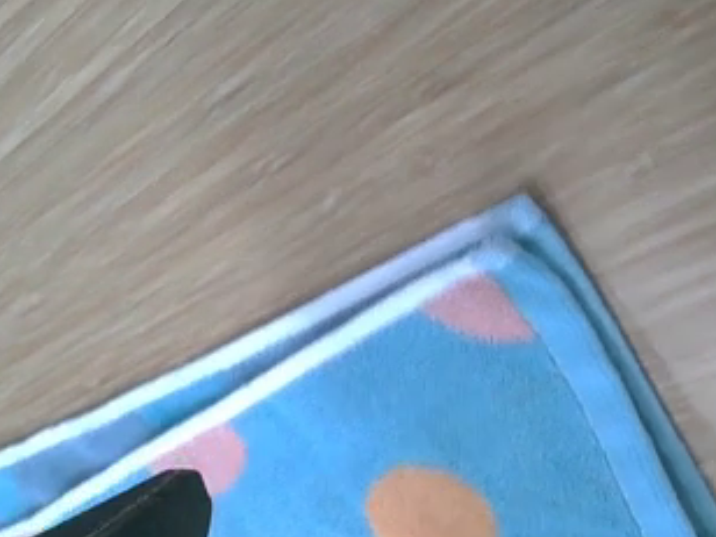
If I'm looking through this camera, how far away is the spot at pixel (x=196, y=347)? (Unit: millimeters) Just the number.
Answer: 303
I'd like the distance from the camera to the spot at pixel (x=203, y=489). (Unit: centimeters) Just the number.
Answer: 14.5
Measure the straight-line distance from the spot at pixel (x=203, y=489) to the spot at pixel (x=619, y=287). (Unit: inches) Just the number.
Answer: 4.8
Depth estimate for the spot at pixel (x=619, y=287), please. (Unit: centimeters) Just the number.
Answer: 22.2
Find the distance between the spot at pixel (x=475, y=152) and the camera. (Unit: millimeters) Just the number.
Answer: 229
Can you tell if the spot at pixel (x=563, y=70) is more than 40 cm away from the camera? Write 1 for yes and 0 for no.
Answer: 0
